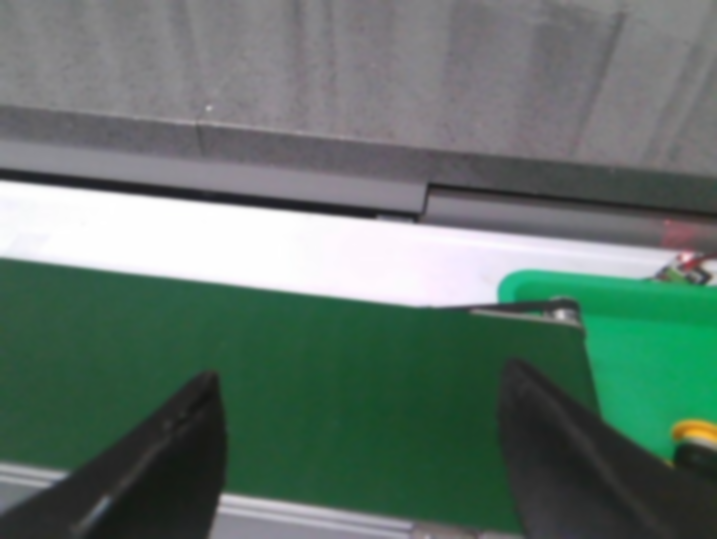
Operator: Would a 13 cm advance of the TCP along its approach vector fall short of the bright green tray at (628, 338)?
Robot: Yes.
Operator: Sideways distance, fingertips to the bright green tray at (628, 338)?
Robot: 22.3 cm to the right.
